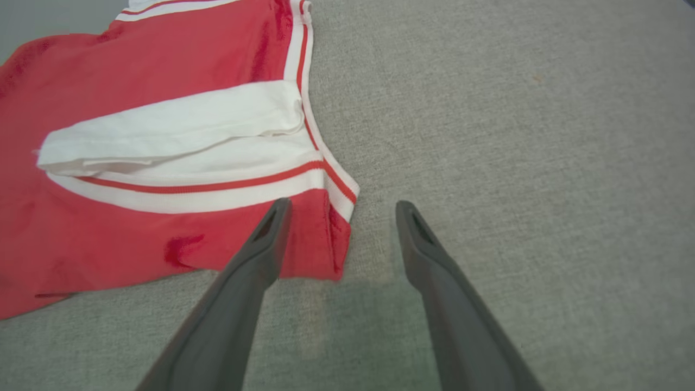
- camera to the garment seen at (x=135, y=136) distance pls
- about 12.7 cm
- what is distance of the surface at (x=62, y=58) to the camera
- about 20.4 cm
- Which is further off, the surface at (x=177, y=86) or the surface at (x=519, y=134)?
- the surface at (x=177, y=86)
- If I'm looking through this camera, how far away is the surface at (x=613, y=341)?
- about 9.9 cm
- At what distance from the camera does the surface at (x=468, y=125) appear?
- about 13.9 cm
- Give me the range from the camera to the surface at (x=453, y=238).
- about 11.9 cm
